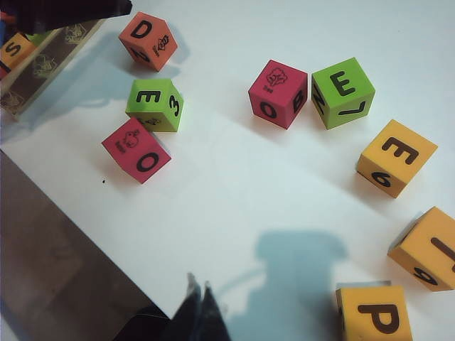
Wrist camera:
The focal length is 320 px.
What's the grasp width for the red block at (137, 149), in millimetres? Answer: Close to 69 mm.
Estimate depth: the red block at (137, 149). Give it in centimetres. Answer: 38.0 cm.
